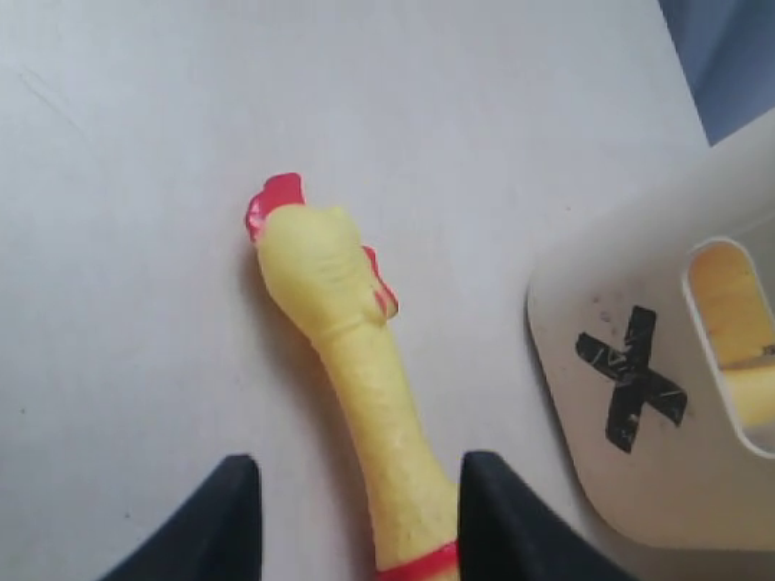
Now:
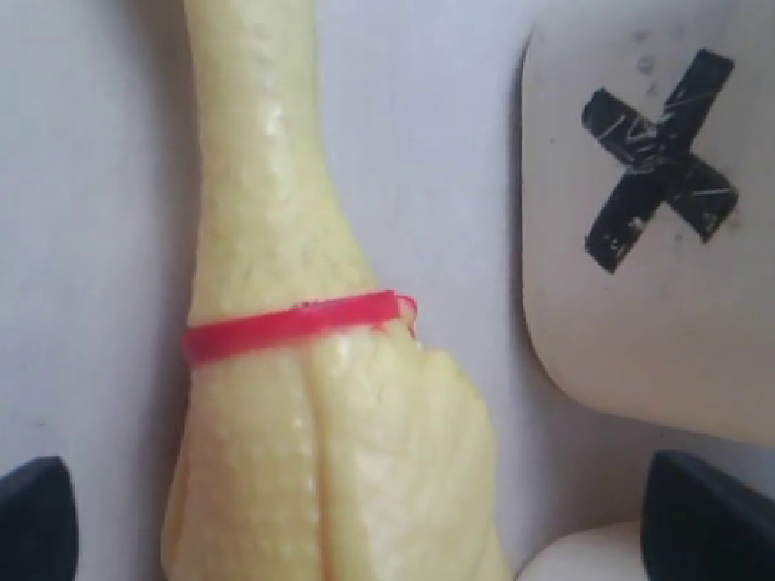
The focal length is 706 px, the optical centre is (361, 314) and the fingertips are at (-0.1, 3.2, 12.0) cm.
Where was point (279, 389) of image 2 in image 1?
out of view
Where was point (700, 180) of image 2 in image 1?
[661, 386]
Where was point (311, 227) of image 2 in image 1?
[435, 498]
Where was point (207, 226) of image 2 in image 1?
[375, 507]
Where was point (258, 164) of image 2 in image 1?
[396, 467]
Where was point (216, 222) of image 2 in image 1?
[381, 505]
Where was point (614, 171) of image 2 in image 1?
[608, 385]
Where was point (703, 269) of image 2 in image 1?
[684, 445]
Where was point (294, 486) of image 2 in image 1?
out of view
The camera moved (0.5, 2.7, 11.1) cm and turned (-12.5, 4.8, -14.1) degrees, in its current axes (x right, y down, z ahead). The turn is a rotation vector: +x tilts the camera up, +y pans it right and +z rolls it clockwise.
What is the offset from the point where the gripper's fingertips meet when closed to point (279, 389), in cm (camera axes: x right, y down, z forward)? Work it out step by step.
Match in image 1: out of view, so can't triangulate
Depth by eye ≈ 12.2 cm
Right of the camera = (x - centre x) · depth / focal length = (279 - 361) · 12.2 / 706 = -1.4 cm
Down from the camera = (y - centre y) · depth / focal length = (389 - 314) · 12.2 / 706 = 1.3 cm
From the fingertips = (right, down, depth) - fingertips = (-1.4, 1.3, 12.2) - (-0.1, 3.2, 12.0) = (-1.3, -1.9, 0.2) cm
Between the fingers? maybe
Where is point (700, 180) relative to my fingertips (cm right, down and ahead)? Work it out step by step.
Match in image 1: (661, 386)
Lens distortion: small
Corrected for the turn = (661, 386) rotated by (12.5, -4.8, 14.1) degrees = (585, 294)
Shift in x = 585 - 700 = -115 px
Pixels from centre = 585 - 361 = 224 px
Depth = (focal length · move right - pixels from centre · move ahead) / shift = (706 · 0.5 - 224 · 11.1) / (-115) = (353 - 2486.4) / (-115) = -2133.4 / (-115) = 18.6 cm
Right of the camera = (x - centre x) · depth / focal length = (700 - 361) · 18.6 / 706 = 8.9 cm
Down from the camera = (y - centre y) · depth / focal length = (180 - 314) · 18.6 / 706 = -3.5 cm
From the fingertips = (right, down, depth) - fingertips = (8.9, -3.5, 18.6) - (-0.1, 3.2, 12.0) = (9.0, -6.7, 6.6) cm
Between the fingers? no
